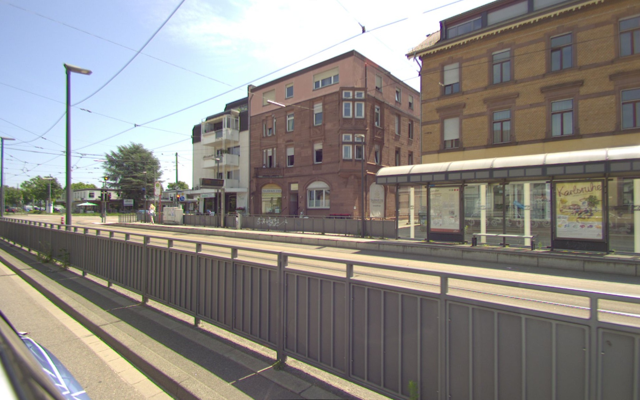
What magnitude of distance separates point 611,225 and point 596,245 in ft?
2.29

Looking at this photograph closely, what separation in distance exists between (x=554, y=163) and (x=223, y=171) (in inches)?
1401

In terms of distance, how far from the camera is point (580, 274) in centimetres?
844

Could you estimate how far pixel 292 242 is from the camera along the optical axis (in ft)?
50.3

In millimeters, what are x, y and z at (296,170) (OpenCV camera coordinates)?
(-1766, -2650, 32072)

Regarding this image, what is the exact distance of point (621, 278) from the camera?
26.1 ft

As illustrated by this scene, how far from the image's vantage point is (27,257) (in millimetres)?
9558

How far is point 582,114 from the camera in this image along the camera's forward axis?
59.0ft

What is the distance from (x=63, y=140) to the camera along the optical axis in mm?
7718

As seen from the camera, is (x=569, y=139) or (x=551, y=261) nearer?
(x=551, y=261)

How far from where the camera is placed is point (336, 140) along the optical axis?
28.8 metres

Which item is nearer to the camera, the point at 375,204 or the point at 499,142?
the point at 499,142

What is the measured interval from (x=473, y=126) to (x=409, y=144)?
1433 centimetres

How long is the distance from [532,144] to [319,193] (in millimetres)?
19133

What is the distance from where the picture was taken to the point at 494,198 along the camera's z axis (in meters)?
21.2

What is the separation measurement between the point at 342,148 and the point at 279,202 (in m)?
9.60

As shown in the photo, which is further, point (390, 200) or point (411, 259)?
point (390, 200)

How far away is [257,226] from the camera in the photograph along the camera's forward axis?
20537 mm

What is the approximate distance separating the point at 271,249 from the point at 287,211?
18.9 metres

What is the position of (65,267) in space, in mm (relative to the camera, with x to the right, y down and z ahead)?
(-5432, 1444, 7230)

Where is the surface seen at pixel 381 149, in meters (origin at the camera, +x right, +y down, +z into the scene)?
(6.25, -4.46, 31.20)

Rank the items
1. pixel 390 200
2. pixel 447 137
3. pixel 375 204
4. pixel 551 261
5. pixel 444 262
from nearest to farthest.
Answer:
pixel 551 261 < pixel 444 262 < pixel 447 137 < pixel 375 204 < pixel 390 200

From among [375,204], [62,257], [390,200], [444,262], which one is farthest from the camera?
[390,200]
